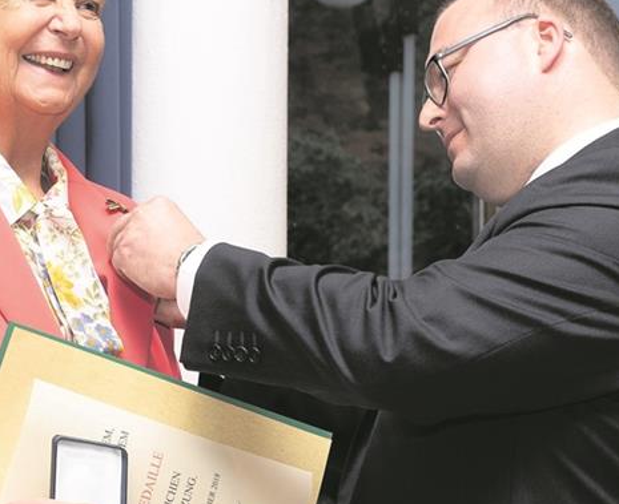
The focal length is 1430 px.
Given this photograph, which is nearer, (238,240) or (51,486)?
(51,486)

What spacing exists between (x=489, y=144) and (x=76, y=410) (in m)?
0.73

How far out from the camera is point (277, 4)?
3008 mm

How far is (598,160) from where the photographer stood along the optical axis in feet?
5.82

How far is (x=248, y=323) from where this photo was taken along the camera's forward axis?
169cm

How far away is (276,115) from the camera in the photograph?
2988mm

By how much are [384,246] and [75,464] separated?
2055 mm

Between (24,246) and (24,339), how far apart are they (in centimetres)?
34

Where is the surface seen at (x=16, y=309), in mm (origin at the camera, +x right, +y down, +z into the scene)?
(-348, 68, 1700)

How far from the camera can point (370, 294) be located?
1.68 m

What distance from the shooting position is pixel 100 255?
1.93 m

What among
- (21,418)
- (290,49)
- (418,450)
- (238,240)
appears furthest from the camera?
(290,49)

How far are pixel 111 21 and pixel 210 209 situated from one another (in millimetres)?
417

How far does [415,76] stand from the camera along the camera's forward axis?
354 cm

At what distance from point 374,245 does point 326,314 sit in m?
1.86

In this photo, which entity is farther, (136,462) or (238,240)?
(238,240)

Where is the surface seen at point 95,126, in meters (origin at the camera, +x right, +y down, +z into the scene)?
(-0.42, -0.24, 2.81)

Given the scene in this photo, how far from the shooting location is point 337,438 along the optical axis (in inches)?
87.0

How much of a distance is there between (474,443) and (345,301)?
259 millimetres

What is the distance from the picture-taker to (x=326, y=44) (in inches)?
138

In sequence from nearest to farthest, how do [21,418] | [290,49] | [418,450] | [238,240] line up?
[21,418], [418,450], [238,240], [290,49]

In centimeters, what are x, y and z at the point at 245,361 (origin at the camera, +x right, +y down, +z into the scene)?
(-8, 13, 170)
